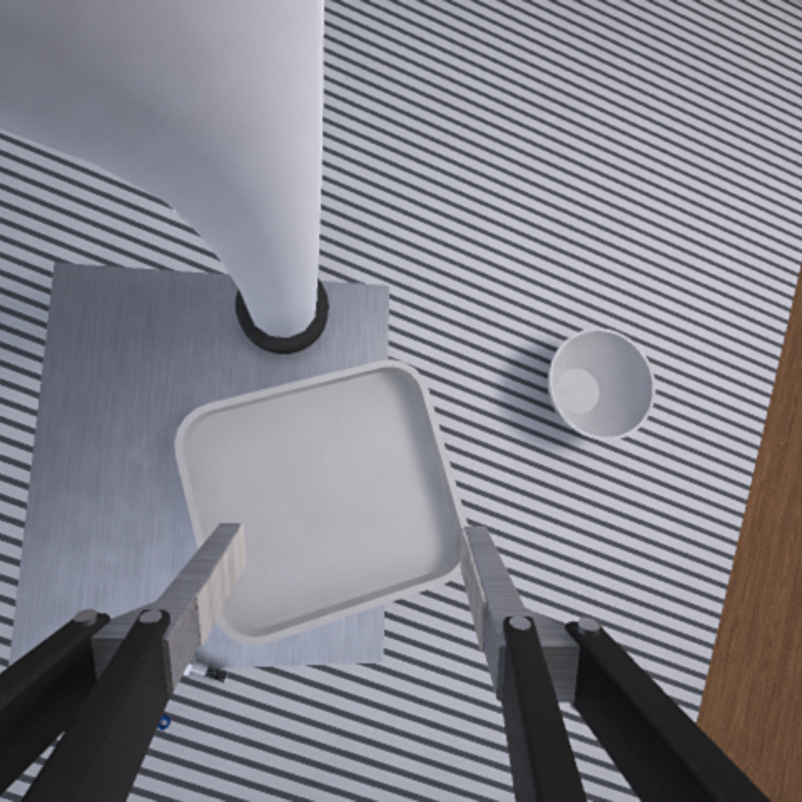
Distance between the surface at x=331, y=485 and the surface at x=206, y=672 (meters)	0.194 meters
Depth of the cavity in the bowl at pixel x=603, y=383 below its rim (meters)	0.047 meters
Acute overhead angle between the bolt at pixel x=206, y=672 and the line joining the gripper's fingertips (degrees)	20°
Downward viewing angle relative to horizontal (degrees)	77°
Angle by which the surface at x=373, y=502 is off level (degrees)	0°
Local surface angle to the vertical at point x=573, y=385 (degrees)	90°
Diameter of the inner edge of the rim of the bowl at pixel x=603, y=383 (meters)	0.105 meters
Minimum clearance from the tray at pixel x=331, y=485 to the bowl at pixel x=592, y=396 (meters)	0.111 meters
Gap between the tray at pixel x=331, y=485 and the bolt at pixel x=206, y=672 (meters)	0.033 meters
